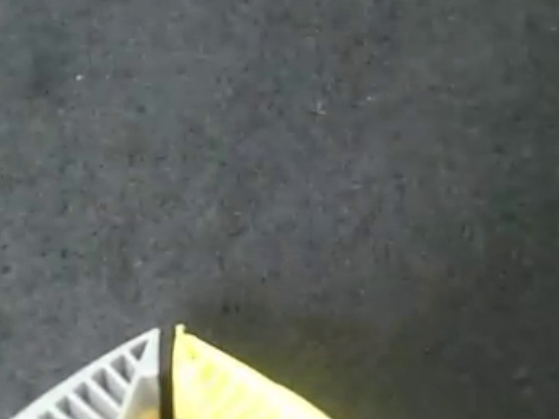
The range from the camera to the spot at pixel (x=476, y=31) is 14.1 cm.
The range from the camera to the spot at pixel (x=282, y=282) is 13.5 cm.
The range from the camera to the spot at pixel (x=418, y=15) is 14.1 cm.
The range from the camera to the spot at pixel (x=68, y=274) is 13.3 cm.
